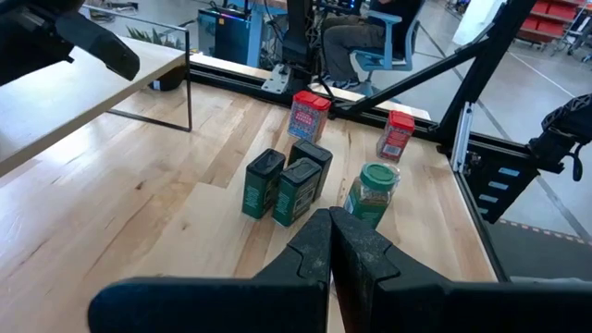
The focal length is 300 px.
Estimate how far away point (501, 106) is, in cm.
324.9
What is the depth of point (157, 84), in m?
0.652
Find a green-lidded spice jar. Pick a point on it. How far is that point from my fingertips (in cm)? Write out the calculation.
Where the fingertips would meet: at (325, 221), depth: about 11.0 cm
Green-lidded spice jar: at (375, 184), depth: about 36.5 cm
Ahead = object depth - fingertip depth = 36.5 - 11.0 = 25.5 cm
Right of the fingertips: about 8.4 cm
Down from the fingertips: about -0.1 cm
Distance = sqrt(ahead^2 + right^2 + down^2) = sqrt(25.5^2 + 8.4^2 + (-0.1)^2) = 26.8 cm
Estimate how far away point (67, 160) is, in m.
0.444
